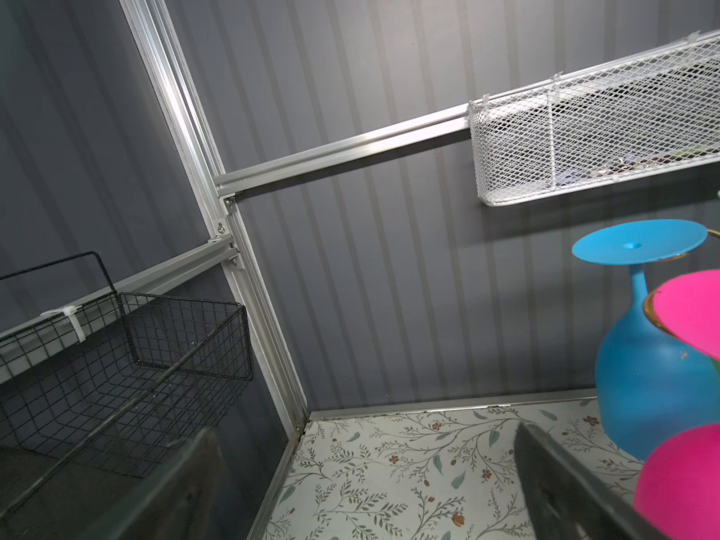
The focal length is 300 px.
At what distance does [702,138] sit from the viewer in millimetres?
324

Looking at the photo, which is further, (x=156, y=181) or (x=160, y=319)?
(x=156, y=181)

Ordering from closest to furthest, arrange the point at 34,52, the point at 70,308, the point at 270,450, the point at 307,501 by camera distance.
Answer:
the point at 70,308, the point at 34,52, the point at 307,501, the point at 270,450

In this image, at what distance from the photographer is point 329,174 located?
0.502 meters

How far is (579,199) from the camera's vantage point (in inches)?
17.39

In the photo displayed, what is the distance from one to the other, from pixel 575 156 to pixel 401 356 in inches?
16.26

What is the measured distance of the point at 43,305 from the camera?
0.978ft

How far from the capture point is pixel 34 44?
0.327m

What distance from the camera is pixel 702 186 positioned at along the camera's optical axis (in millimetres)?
408

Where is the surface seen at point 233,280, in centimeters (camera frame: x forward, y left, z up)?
(55.7, 22.9, -1.8)

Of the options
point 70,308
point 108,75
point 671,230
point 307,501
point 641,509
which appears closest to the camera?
point 641,509

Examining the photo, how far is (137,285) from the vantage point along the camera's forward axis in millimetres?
373

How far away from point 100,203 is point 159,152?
129 mm

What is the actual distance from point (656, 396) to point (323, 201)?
1.502ft

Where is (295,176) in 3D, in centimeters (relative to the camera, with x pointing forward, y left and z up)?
(51.3, 10.8, 14.7)

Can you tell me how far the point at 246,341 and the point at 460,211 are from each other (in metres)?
0.358

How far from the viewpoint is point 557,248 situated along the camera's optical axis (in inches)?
18.57

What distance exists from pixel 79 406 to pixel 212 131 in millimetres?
405

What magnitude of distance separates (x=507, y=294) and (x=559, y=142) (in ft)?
0.850

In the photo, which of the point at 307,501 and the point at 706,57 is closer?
the point at 706,57

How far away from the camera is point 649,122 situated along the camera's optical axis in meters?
0.327

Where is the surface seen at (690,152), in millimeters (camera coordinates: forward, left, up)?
(319, -358, 120)

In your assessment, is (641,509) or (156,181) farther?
(156,181)
